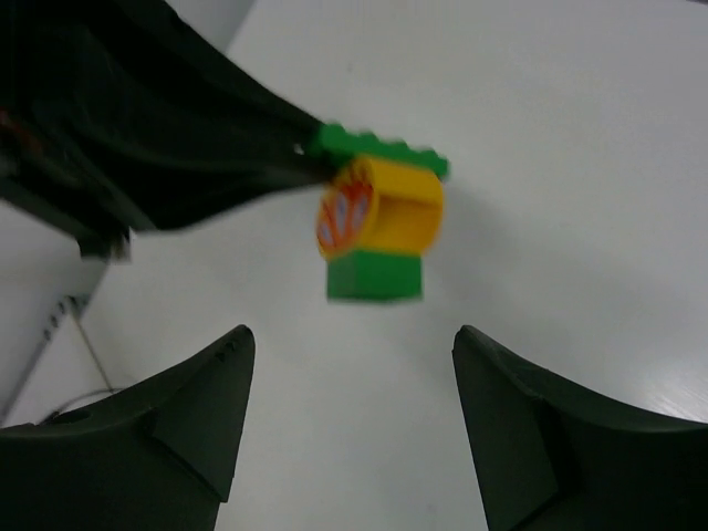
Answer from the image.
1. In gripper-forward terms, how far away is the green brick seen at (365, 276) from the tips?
33 mm more.
